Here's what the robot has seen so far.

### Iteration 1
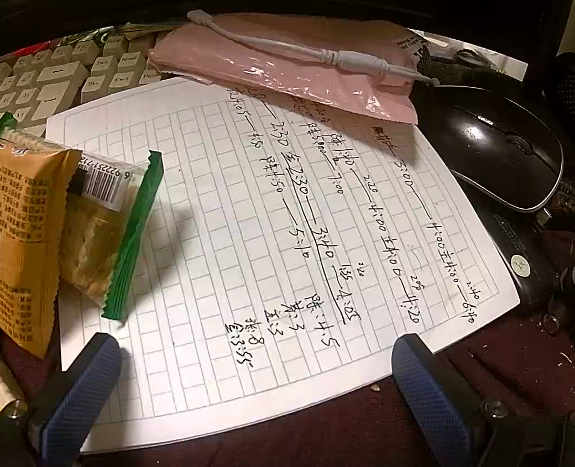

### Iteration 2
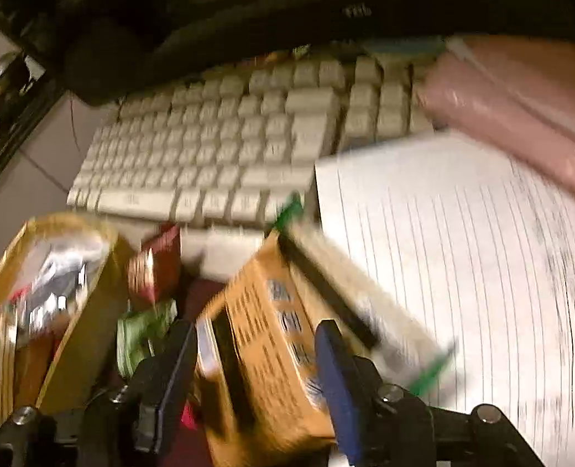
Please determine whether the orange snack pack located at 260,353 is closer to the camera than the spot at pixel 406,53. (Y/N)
Y
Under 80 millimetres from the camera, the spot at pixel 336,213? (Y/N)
N
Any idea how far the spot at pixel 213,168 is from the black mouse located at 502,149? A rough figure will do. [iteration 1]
approx. 141 millimetres
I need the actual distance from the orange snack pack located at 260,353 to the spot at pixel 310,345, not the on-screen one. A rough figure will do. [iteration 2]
approx. 19 millimetres
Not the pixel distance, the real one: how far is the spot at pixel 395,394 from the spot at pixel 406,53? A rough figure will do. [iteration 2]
approx. 192 millimetres
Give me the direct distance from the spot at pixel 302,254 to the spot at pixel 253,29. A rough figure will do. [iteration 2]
approx. 180 millimetres
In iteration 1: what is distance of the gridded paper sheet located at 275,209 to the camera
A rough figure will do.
approx. 129 millimetres
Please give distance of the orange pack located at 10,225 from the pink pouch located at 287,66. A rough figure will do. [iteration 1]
approx. 133 millimetres
